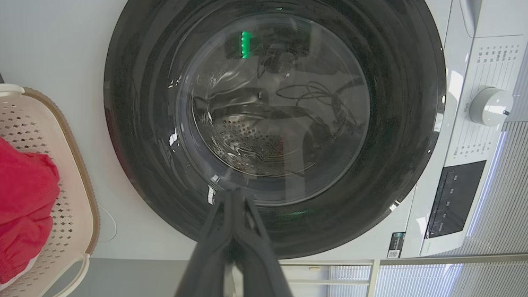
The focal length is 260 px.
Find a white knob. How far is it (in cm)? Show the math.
Position in the image: (490, 104)
Endpoints: (472, 100), (509, 112)
Apparent size = √((509 − 472)² + (112 − 100)²) = 39 px
True size ≈ 4.8 cm
Distance from the camera = focal length × true size ÷ apparent size = 260 × 4.8 ÷ 39 = 32.0 cm
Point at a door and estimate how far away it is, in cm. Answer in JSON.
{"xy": [272, 108], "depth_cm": 39.7}
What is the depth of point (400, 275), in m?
1.436
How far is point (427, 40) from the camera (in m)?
0.282
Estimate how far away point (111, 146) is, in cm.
41.4
